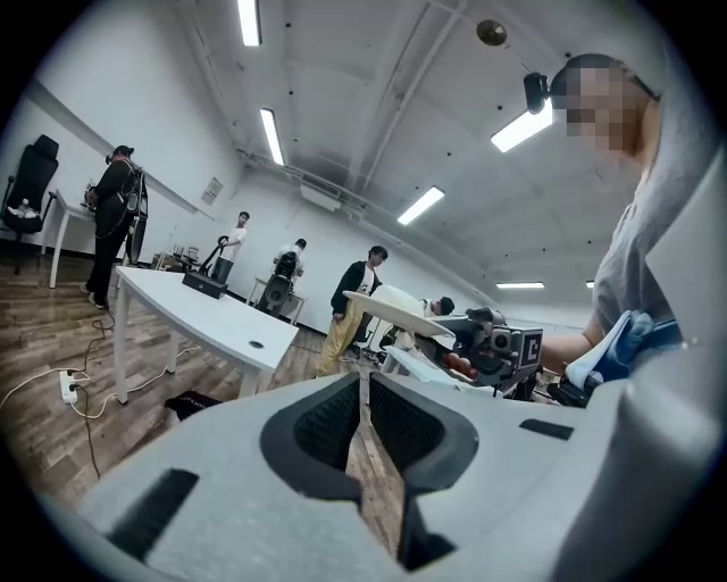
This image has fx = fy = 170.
the spot at column 473, row 243 range from camera:
4.05m
nearer to lens (the spot at column 287, row 356 / the spot at column 461, row 246):
the spot at column 287, row 356
lens-to-spot at column 392, row 167 distance:
2.82m
point-to-point distance the spot at column 236, row 267–the spot at column 392, row 167:
4.03m
